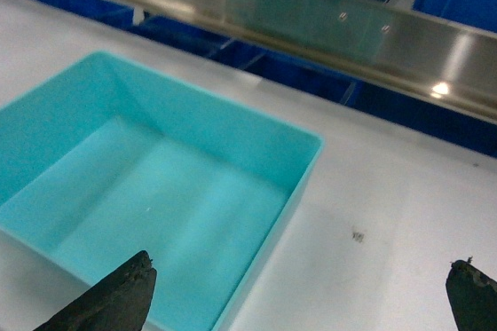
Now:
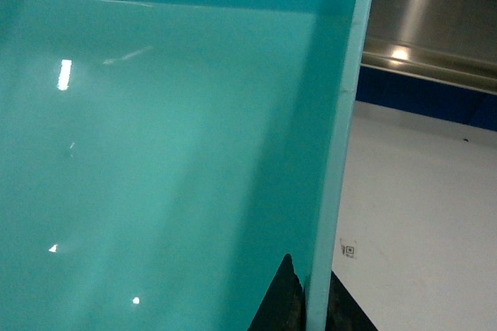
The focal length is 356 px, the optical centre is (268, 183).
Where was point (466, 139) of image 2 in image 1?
[476, 165]
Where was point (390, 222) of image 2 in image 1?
[394, 218]
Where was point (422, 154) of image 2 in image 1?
[433, 169]
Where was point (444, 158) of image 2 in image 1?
[452, 174]
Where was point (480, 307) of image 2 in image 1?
hidden
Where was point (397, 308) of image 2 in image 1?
[388, 284]
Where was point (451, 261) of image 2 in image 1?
[443, 257]
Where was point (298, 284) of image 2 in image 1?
on the gripper
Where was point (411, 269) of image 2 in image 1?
[406, 257]
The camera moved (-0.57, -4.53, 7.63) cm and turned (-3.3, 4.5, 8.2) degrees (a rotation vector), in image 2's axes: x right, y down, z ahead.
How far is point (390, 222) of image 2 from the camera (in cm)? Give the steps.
In image 1: (394, 218)
Lens distortion: small
Corrected for the turn = (394, 218) rotated by (3.3, -4.5, -8.2) degrees = (365, 181)
Shift in y = 181 - 222 = -41 px
Pixels from centre = 181 - 183 = -2 px
Depth = (focal length × move down - pixels from centre × move ahead) / shift = (356 × (-4.53) - (-2) × 7.63) / (-41) = (-1612.68 - (-15.26)) / (-41) = -1597.42 / (-41) = 39.0 cm
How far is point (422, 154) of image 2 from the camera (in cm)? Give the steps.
In image 1: (433, 169)
Lens distortion: small
Corrected for the turn = (433, 169) rotated by (3.3, -4.5, -8.2) degrees = (396, 128)
Shift in x = 396 - 422 = -26 px
Pixels from centre = 396 - 268 = 128 px
Depth = (focal length × move right - pixels from centre × move ahead) / shift = (356 × (-0.57) - 128 × 7.63) / (-26) = (-202.92 - 976.64) / (-26) = -1179.56 / (-26) = 45.4 cm
